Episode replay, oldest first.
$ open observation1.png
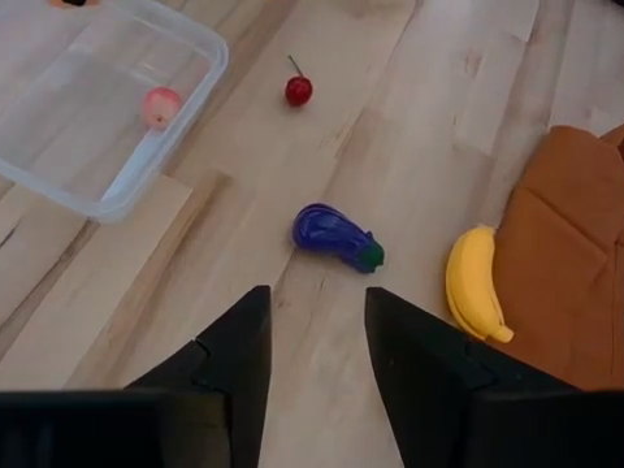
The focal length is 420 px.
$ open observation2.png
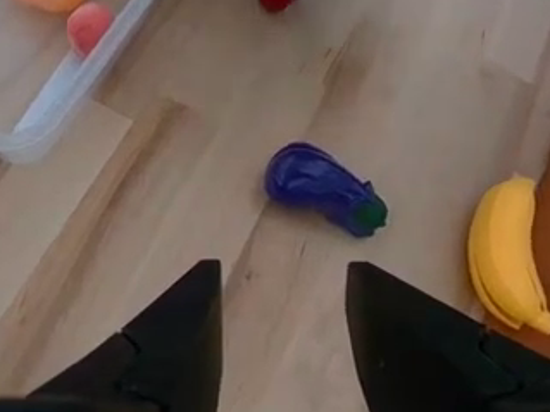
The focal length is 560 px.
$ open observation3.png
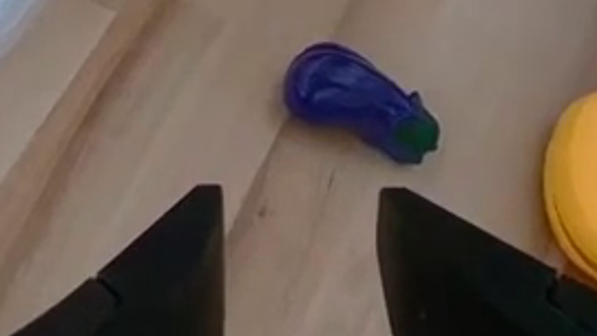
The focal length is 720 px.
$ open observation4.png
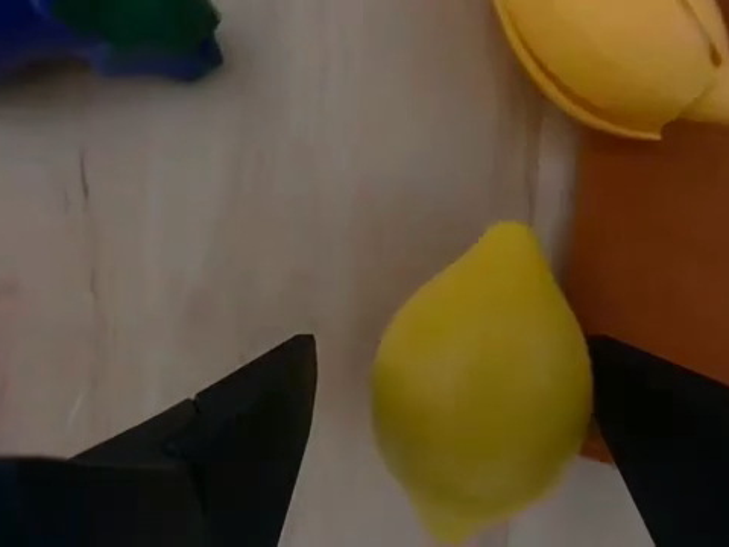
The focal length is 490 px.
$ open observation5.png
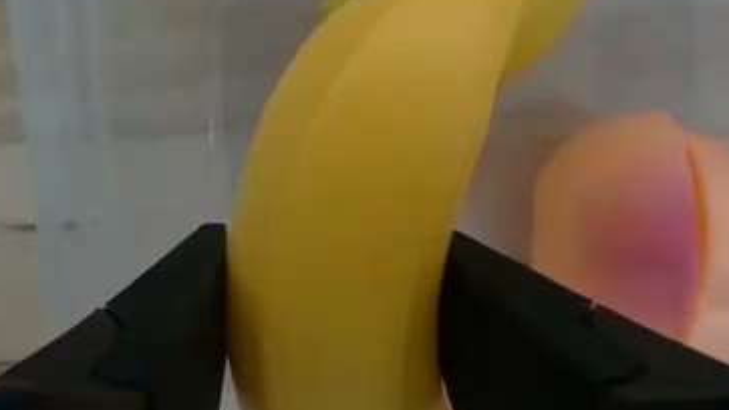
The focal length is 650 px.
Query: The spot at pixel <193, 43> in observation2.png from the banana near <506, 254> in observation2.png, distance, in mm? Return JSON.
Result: {"estimate_mm": 227}
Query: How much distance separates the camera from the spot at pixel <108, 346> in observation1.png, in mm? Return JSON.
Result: {"estimate_mm": 268}
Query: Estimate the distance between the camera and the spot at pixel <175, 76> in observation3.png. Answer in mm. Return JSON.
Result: {"estimate_mm": 320}
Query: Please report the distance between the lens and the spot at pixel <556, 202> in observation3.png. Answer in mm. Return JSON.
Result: {"estimate_mm": 338}
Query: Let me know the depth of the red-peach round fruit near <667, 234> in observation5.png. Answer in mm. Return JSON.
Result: {"estimate_mm": 135}
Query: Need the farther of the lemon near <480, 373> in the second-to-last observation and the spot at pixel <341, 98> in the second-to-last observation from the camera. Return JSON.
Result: {"estimate": "spot at pixel <341, 98> in the second-to-last observation"}
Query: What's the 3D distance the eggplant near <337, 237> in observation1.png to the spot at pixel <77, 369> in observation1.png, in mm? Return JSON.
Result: {"estimate_mm": 198}
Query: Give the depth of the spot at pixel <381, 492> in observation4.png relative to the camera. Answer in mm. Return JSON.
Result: {"estimate_mm": 122}
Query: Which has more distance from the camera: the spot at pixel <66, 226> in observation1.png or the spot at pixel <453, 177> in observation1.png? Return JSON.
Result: {"estimate": "spot at pixel <453, 177> in observation1.png"}
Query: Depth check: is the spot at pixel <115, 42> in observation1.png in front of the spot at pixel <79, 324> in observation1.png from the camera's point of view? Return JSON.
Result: {"estimate": false}
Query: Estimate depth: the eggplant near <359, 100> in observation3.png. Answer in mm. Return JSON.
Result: {"estimate_mm": 314}
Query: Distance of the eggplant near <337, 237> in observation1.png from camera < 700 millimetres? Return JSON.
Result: {"estimate": true}
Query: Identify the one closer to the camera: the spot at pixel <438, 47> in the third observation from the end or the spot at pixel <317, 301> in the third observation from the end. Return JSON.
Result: {"estimate": "spot at pixel <317, 301> in the third observation from the end"}
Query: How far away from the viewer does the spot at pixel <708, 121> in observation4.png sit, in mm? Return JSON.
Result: {"estimate_mm": 95}
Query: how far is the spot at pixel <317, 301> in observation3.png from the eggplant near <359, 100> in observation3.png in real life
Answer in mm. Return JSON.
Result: {"estimate_mm": 88}
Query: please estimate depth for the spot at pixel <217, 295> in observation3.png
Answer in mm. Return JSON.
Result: {"estimate_mm": 95}
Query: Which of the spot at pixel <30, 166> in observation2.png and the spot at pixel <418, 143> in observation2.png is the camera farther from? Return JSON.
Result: {"estimate": "spot at pixel <418, 143> in observation2.png"}
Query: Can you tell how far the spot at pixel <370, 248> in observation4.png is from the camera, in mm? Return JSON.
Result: {"estimate_mm": 118}
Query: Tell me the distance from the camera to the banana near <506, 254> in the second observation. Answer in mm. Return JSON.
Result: {"estimate_mm": 329}
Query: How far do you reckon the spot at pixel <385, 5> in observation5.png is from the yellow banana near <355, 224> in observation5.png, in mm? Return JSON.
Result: {"estimate_mm": 29}
